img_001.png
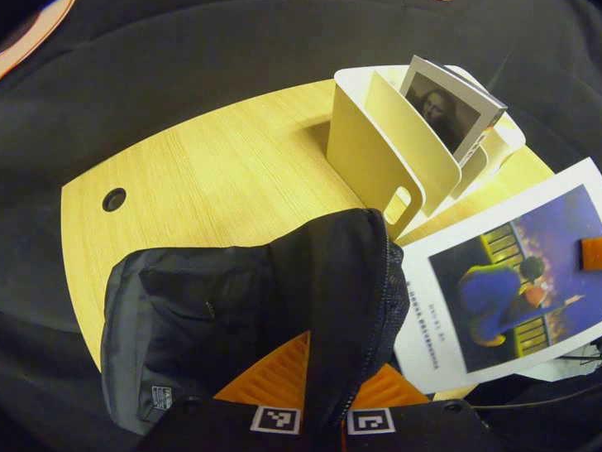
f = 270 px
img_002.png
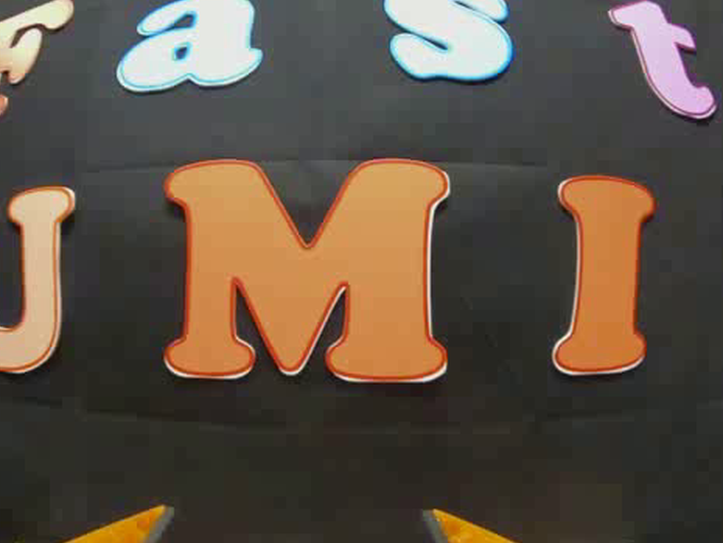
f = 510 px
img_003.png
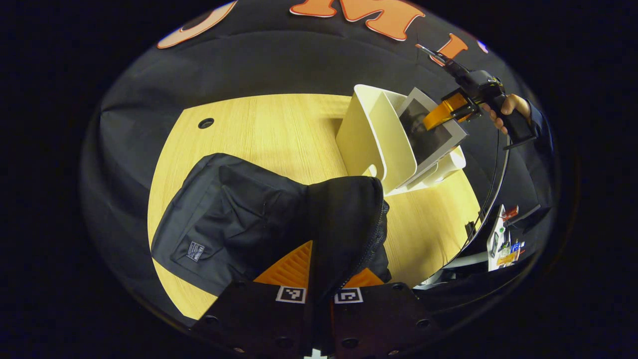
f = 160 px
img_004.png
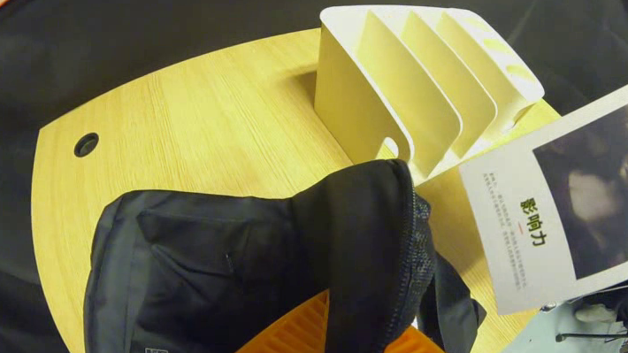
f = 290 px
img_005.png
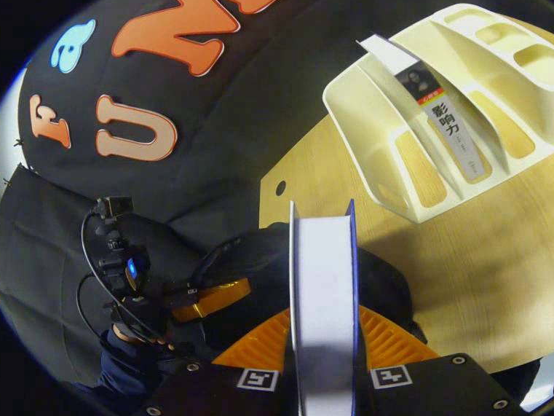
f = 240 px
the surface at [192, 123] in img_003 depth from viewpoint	0.38 meters
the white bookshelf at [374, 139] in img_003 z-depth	0.27 meters
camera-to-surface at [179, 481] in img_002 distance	0.62 meters
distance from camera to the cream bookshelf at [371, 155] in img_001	0.35 meters
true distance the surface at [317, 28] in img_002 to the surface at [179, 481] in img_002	0.78 meters
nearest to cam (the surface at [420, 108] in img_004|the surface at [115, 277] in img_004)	The surface at [115, 277] in img_004
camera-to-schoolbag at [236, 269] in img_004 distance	0.27 meters
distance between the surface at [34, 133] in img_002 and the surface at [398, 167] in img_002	0.57 meters
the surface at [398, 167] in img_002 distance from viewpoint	0.64 meters
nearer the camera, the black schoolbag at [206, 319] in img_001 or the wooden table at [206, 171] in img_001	The black schoolbag
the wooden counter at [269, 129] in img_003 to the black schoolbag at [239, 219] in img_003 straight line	0.30 meters
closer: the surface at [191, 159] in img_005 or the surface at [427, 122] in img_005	The surface at [427, 122] in img_005
